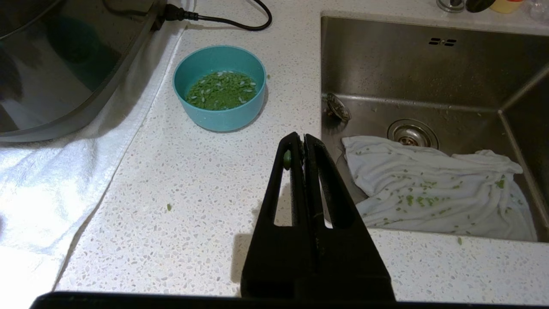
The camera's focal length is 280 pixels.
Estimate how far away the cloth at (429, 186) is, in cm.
51.9
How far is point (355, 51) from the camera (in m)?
0.513
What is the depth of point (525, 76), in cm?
52.3
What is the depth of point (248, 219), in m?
0.280
